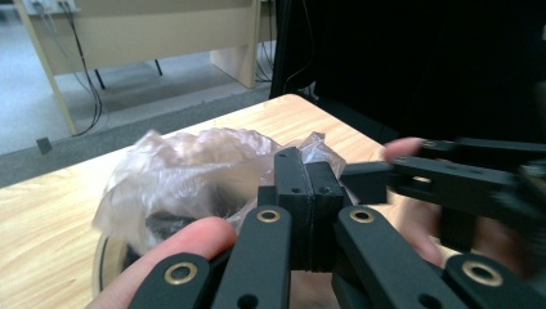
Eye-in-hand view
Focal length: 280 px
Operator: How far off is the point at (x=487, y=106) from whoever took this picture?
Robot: Estimated at 0.866 meters.
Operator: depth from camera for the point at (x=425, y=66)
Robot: Maybe 0.986 meters.
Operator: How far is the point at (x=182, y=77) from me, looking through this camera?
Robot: Close to 2.094 meters.
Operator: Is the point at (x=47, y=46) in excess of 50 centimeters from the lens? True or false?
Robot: True
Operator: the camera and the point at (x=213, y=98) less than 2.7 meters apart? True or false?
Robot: True
